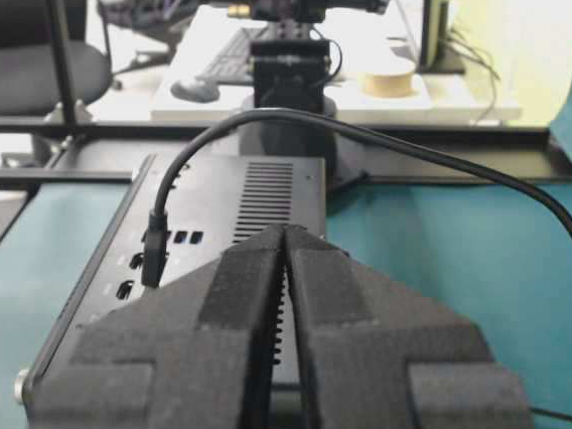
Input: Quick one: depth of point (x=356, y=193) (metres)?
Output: Around 0.735 metres.
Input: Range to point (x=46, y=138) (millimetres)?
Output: I'd estimate 845 millimetres.
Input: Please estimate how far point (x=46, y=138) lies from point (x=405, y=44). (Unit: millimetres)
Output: Around 657 millimetres.
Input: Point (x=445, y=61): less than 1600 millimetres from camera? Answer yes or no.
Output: yes
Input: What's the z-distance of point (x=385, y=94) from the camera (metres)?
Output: Its depth is about 0.992 metres.
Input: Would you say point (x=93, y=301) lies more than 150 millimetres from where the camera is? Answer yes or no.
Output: yes
